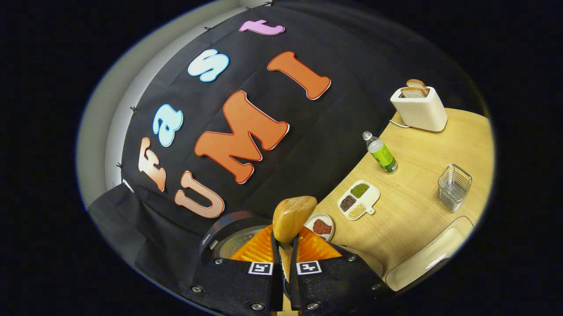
Estimate how far from the lens the wooden spoon near (293, 212) is. (in mm)
From the viewpoint of this photo, the wooden spoon near (293, 212) is 99 mm away.
Estimate how far from the lens point (217, 166) is. (in mm)
From the viewpoint of this photo, point (217, 166) is 610 mm away.
Estimate how far from the lens point (334, 114) is. (in mm)
From the viewpoint of this photo, point (334, 114) is 585 mm away.
Estimate how far from the lens point (347, 105) is. (in mm)
From the viewpoint of this photo, point (347, 105) is 574 mm away.
